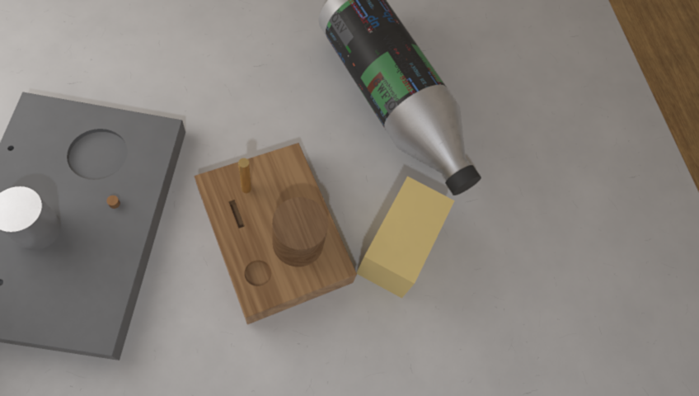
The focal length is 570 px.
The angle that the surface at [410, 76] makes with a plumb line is 81°.
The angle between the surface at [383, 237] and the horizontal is 0°.
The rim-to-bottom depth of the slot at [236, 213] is 0.011 metres.
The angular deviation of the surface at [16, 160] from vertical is 90°.
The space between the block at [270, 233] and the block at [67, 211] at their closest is 0.025 metres.
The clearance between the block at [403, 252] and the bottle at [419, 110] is 0.015 metres.
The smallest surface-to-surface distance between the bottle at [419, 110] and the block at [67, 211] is 0.164 metres.
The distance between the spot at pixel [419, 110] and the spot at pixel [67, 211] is 0.312 metres.
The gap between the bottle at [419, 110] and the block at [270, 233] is 0.080 metres.
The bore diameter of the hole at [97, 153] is 0.050 metres.
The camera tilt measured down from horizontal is 66°.
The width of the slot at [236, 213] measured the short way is 0.005 metres.
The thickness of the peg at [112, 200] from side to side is 0.009 metres.
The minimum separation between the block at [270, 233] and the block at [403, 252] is 0.006 metres.
